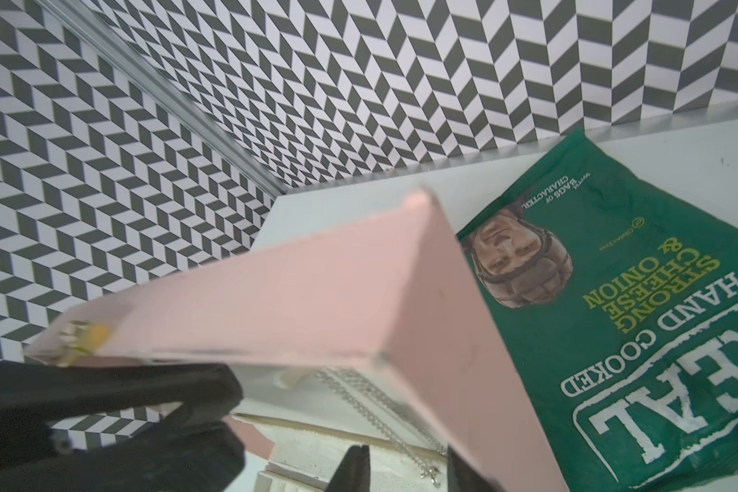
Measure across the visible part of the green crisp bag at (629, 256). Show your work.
Physical size ≈ 28.0 cm
Edge pixels: (584, 135), (714, 480)
Apparent size = √((714 − 584)² + (480 − 135)²) = 369 px
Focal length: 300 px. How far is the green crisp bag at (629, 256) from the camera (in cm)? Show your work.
Distance from the camera = focal length × physical size ÷ apparent size = 300 × 28.0 ÷ 369 = 22.8 cm
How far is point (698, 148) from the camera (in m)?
0.27
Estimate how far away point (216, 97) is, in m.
0.47
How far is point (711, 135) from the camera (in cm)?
26.5
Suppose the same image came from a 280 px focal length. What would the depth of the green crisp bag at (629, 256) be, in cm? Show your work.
Distance from the camera = focal length × physical size ÷ apparent size = 280 × 28.0 ÷ 369 = 21.2 cm
